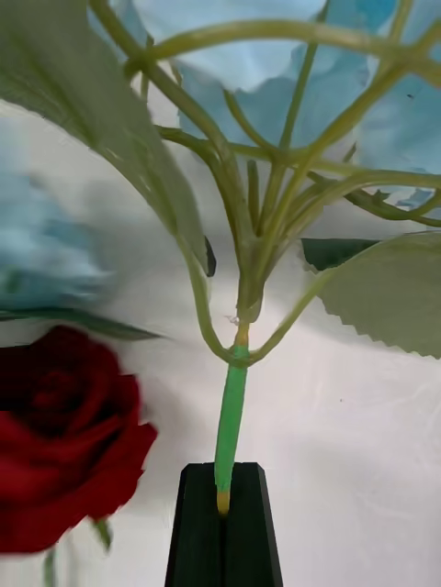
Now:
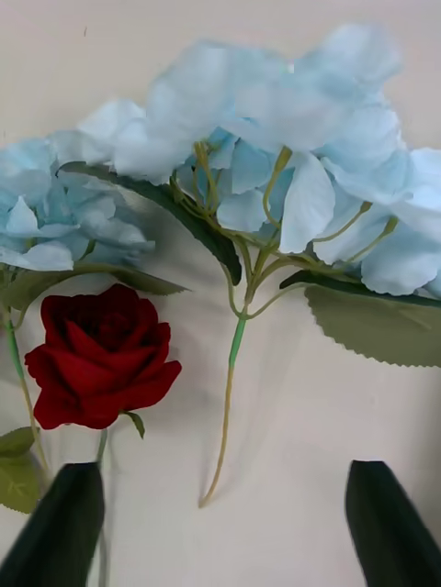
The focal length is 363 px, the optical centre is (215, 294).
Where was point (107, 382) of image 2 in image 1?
[49, 484]
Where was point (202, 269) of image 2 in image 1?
[180, 302]
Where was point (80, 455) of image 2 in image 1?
hidden
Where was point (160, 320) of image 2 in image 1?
[123, 371]
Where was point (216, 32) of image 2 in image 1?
out of view
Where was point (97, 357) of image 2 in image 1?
[31, 449]
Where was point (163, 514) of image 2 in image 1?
out of view
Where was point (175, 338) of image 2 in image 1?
[145, 395]
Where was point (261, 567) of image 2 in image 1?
out of view
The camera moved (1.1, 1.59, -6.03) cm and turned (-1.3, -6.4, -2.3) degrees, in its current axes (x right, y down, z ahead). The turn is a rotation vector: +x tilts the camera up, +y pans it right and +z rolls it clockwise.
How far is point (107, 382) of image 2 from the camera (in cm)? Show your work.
Match in image 1: (49, 484)
Lens distortion: small
Without the rotation = (49, 484) rotated by (1.3, 6.4, 2.3) degrees = (91, 460)
Parallax in y = 460 - 382 = 78 px
Pixels from centre = 460 - 294 = 166 px
Depth = (focal length × move down - pixels from centre × move ahead) / parallax = (363 × 1.59 - 166 × (-6.03)) / 78 = (577.17 - (-1000.98)) / 78 = 1578.15 / 78 = 20.2 cm
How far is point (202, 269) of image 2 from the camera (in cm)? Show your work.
Match in image 1: (180, 302)
Lens distortion: small
Without the rotation = (180, 302) rotated by (1.3, 6.4, 2.3) degrees = (221, 293)
Parallax in y = 293 - 269 = 24 px
Pixels from centre = 293 - 294 = -1 px
Depth = (focal length × move down - pixels from centre × move ahead) / parallax = (363 × 1.59 - (-1) × (-6.03)) / 24 = (577.17 - 6.03) / 24 = 571.14 / 24 = 23.8 cm
